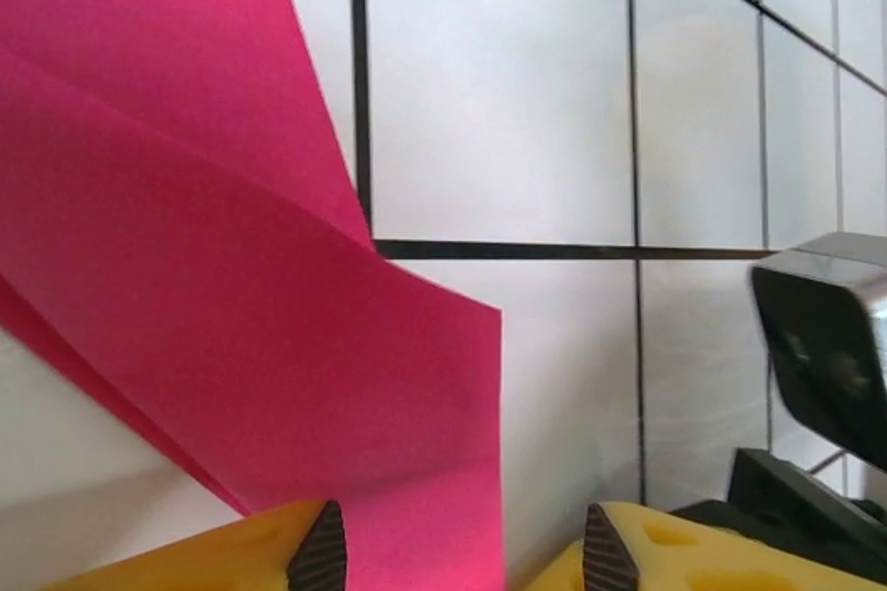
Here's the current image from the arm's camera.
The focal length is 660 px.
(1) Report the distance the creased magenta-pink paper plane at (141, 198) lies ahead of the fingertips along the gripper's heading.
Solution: Along where the gripper points, the separation between its tips and the creased magenta-pink paper plane at (141, 198) is 2.4 centimetres.
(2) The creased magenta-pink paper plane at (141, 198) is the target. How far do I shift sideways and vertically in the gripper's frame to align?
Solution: Aligning the claw with the creased magenta-pink paper plane at (141, 198) in gripper coordinates takes 4.8 centimetres left and 4.1 centimetres up.
